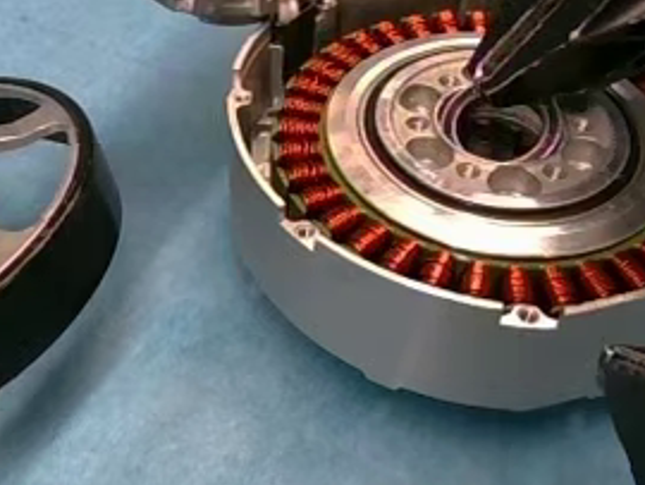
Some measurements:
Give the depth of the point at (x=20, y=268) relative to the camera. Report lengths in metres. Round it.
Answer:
roughly 0.13 metres
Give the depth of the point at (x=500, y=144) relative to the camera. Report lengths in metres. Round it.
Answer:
roughly 0.17 metres
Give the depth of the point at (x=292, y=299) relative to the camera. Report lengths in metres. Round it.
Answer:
roughly 0.15 metres
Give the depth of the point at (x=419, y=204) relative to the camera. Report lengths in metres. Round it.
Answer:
roughly 0.16 metres
